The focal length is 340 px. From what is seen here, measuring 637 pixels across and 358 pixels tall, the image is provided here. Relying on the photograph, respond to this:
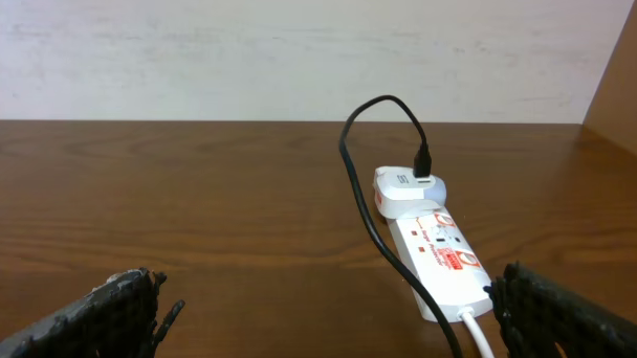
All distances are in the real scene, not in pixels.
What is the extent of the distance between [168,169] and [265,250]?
0.709 ft

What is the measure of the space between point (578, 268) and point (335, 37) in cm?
44.9

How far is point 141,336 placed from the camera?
88mm

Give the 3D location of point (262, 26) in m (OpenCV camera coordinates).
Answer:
(-0.088, -0.241, 0.533)

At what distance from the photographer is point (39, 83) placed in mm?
553

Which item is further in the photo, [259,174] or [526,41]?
[526,41]

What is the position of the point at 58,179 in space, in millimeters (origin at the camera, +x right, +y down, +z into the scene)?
(-338, 1, 438)

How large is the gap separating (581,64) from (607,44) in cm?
4.5

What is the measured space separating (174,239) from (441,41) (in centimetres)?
50.7

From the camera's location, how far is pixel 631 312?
0.936 feet

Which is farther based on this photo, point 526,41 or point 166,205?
point 526,41

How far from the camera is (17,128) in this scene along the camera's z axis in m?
0.56

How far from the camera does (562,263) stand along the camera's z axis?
331 millimetres

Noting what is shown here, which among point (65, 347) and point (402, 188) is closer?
point (65, 347)

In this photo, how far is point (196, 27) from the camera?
1.726ft

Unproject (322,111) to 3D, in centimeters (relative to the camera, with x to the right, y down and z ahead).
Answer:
(0.7, -12.3, 61.7)

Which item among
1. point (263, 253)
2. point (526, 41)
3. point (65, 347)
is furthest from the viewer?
point (526, 41)

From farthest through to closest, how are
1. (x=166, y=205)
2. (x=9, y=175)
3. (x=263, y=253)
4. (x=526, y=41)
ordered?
(x=526, y=41) > (x=9, y=175) > (x=166, y=205) > (x=263, y=253)

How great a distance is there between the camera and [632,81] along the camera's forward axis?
0.55 metres

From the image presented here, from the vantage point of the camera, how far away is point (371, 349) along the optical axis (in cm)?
25.2

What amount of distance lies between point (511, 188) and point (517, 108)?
0.27 metres

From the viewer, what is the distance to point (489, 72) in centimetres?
59.7

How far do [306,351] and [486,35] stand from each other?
563 millimetres
